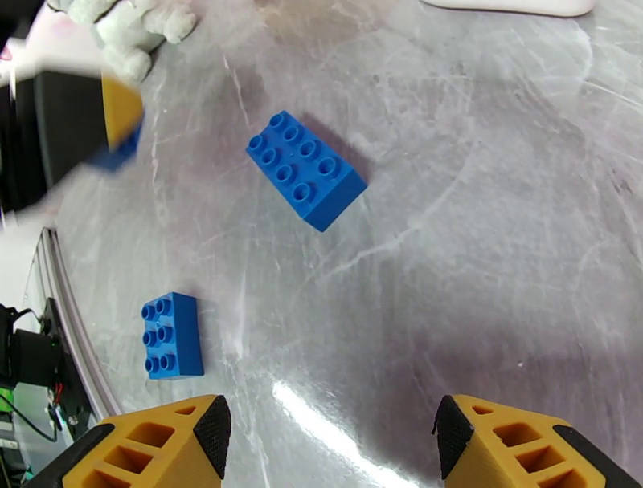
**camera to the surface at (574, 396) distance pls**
0.093 m

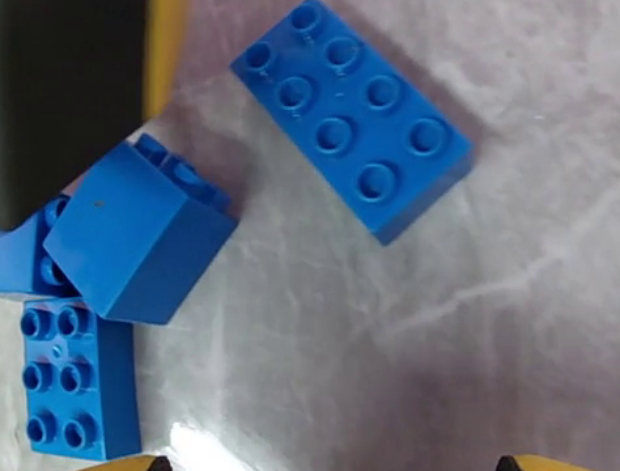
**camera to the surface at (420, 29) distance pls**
0.154 m

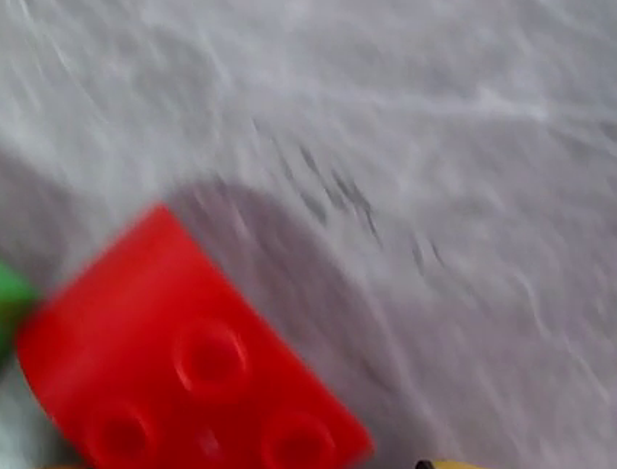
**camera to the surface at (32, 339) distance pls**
0.083 m

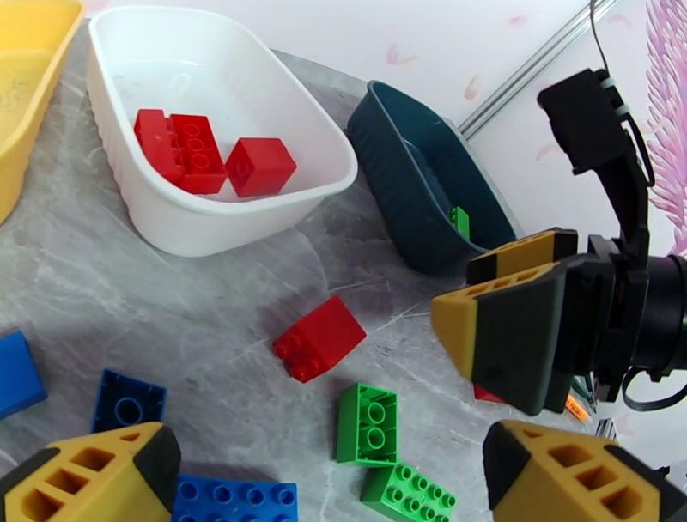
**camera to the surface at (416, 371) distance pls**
0.270 m

